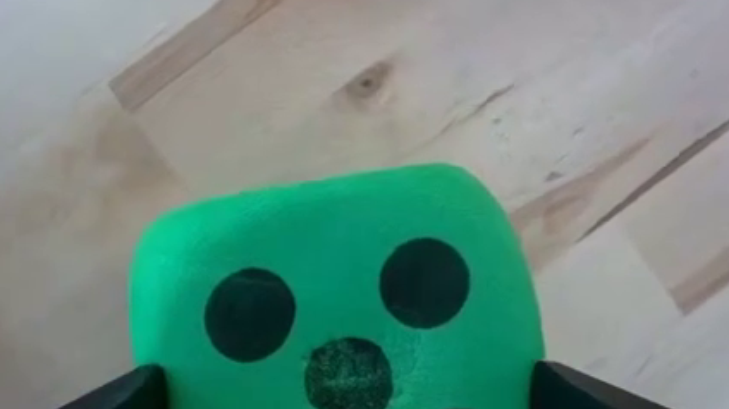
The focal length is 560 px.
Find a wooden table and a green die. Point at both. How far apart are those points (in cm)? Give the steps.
Wooden table: at (638, 131), depth ≈ 16.8 cm
Green die: at (337, 370), depth ≈ 10.7 cm
Gap in the image plane ≈ 11.5 cm
Depth gap = 16.8 − 10.7 = 6.1 cm
Distance = √(gap in the image plane² + depth gap²) = √(11.5² + 6.1²) = 13.0 cm
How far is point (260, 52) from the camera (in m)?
0.162
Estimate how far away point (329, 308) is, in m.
0.106
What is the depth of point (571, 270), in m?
0.172
